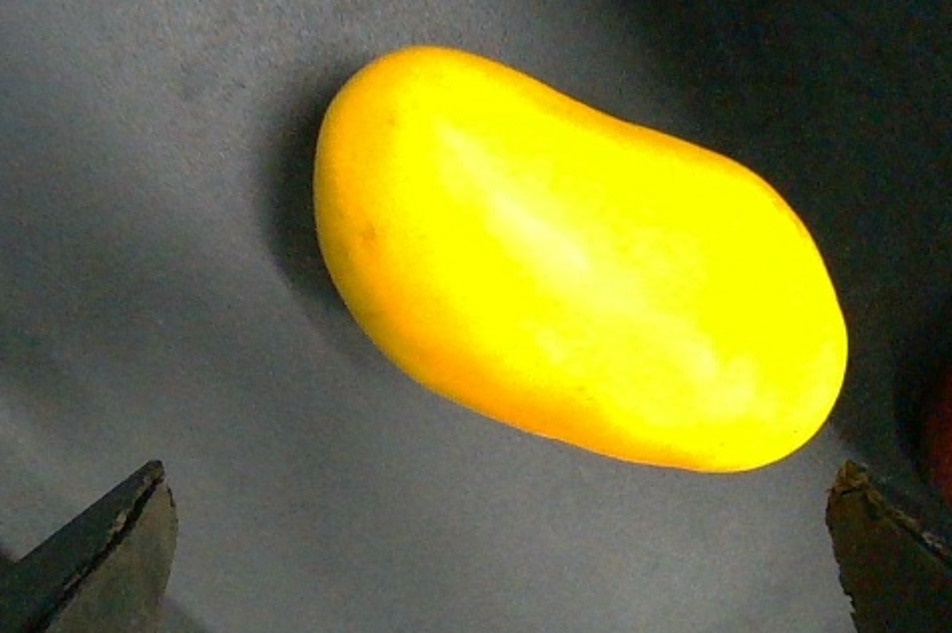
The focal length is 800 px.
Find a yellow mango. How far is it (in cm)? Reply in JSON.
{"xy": [590, 279], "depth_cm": 12.0}
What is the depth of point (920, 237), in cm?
20.7
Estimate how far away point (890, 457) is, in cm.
22.3
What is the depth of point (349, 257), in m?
0.127
